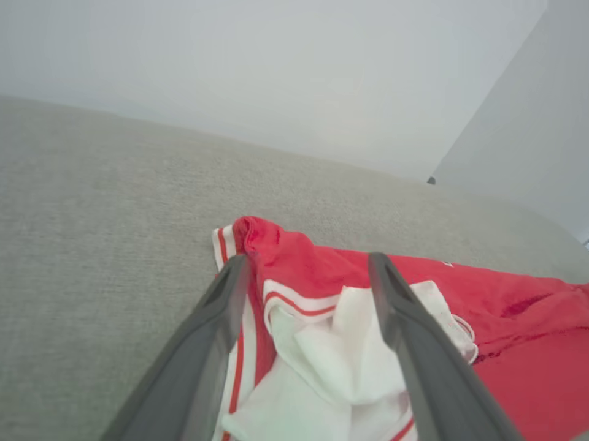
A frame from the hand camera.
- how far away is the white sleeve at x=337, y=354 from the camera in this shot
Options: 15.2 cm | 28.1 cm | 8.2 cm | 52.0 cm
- 15.2 cm
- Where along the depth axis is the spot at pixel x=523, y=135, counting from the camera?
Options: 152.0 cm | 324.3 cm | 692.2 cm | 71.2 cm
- 71.2 cm
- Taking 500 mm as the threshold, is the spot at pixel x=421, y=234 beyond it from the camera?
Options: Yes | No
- No
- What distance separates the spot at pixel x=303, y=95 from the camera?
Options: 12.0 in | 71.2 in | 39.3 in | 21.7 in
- 21.7 in
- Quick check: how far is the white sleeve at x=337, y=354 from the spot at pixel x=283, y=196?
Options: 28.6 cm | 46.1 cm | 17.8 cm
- 17.8 cm
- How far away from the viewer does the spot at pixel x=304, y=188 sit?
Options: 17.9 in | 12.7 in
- 12.7 in
